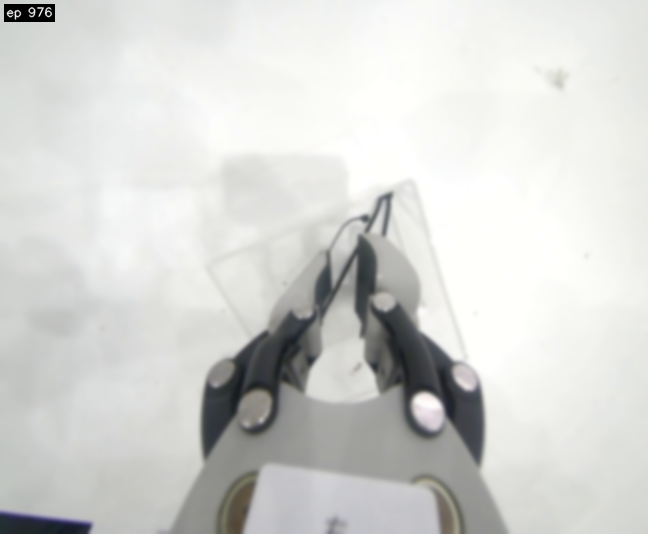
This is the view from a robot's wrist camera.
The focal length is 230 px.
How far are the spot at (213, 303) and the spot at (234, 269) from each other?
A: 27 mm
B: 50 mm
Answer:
A
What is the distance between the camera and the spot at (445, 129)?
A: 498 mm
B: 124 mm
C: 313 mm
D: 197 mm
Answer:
B
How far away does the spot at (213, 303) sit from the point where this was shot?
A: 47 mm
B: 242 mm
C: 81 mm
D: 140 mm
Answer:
D
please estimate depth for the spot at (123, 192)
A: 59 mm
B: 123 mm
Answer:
B
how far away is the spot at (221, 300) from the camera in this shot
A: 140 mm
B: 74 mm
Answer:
A
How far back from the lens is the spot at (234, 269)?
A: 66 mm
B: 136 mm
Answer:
B
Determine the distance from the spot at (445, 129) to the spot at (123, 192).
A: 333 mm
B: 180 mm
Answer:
B
